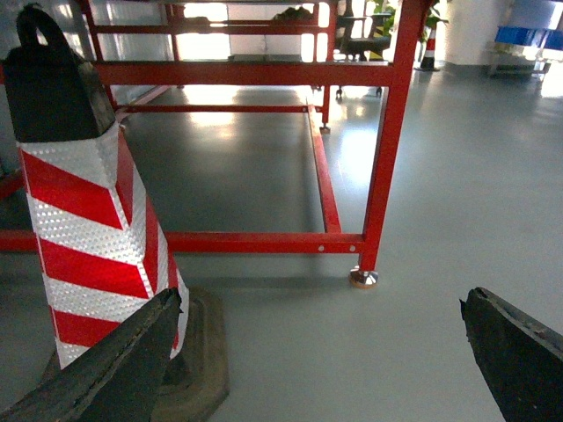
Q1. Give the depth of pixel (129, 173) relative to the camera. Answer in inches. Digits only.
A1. 22.5

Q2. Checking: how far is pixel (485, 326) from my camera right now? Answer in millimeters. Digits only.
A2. 91

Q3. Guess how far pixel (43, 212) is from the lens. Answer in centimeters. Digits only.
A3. 49.3

